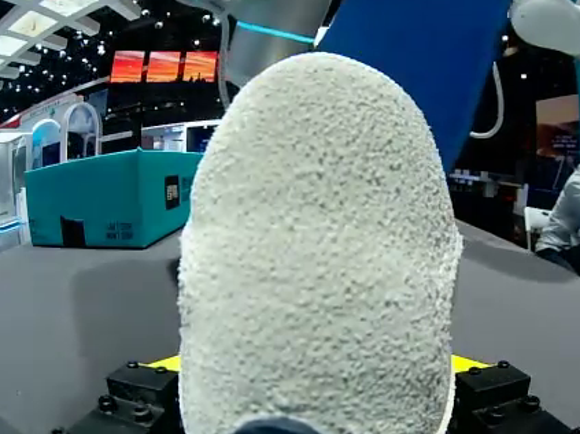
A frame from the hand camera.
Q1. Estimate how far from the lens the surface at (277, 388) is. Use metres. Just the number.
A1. 0.045

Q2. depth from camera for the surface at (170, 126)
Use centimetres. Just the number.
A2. 537.9

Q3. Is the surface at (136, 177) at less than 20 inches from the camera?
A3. yes

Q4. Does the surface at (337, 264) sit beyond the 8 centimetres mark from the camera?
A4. no

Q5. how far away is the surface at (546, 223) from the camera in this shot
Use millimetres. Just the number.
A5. 1089

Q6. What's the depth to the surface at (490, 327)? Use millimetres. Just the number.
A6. 169

